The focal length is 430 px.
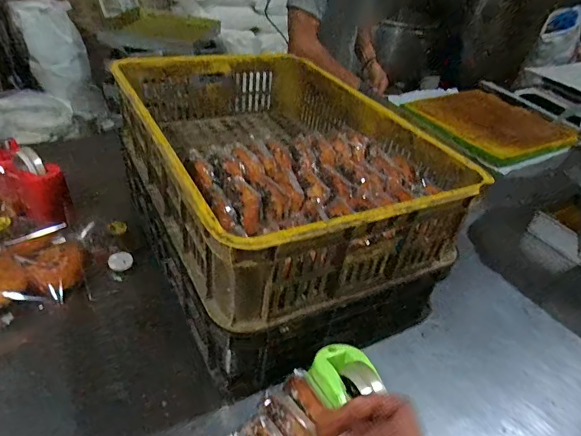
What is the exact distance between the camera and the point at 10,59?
2.41 m

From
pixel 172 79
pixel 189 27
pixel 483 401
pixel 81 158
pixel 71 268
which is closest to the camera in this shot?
pixel 483 401

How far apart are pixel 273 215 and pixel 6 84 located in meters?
2.44

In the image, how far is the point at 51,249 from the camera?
737 mm

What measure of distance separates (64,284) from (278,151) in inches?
16.24

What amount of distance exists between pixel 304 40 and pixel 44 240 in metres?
0.91

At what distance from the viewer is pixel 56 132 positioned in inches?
90.44

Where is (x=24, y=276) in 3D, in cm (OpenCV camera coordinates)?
(-41.4, 9.2, 68.1)

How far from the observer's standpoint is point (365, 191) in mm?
641

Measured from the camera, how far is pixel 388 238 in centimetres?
58.0

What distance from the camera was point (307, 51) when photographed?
4.223 ft

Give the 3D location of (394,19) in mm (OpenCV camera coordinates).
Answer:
(243, -461, 1006)

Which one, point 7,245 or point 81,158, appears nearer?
point 7,245

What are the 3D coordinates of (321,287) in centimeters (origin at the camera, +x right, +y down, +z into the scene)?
(4.1, 9.2, 57.0)

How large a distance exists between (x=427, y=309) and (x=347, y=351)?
0.17 m

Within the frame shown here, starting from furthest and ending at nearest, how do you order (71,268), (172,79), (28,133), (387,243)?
(28,133), (172,79), (71,268), (387,243)

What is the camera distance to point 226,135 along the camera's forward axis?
0.97 meters

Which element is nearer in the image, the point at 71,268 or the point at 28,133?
the point at 71,268

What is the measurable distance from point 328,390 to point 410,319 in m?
0.21

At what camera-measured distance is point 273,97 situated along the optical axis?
1032mm

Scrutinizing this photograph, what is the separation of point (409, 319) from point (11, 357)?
572 mm

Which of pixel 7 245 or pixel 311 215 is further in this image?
pixel 7 245

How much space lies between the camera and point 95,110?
2520 millimetres
